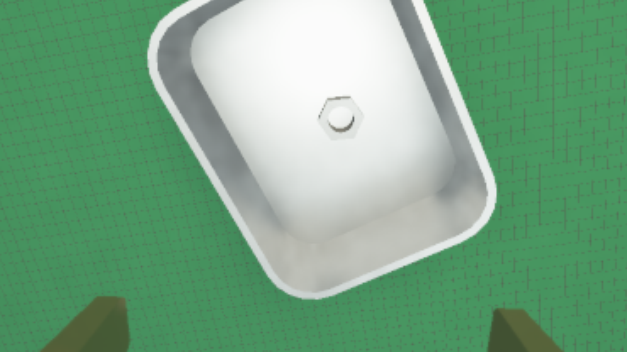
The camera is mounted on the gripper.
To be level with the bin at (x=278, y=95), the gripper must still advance 29 cm.
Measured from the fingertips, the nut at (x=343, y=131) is 28 cm away.
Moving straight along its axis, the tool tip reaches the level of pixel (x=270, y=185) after 29 cm.
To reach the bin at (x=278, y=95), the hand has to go left.
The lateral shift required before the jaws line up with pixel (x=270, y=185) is 4 cm to the left.
